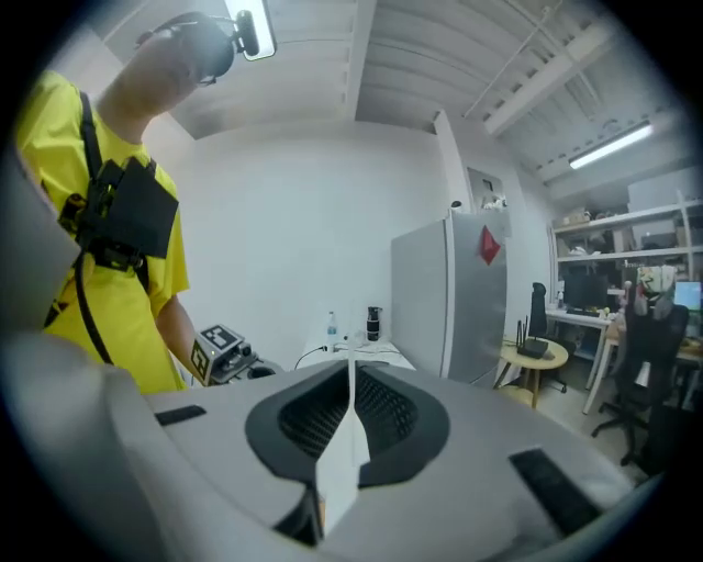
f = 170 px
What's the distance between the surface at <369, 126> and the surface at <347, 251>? That's roughly 4.2ft.
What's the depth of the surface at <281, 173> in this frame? 3.9ft from the camera.
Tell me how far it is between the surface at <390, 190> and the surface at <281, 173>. That's roughly 3.0ft.
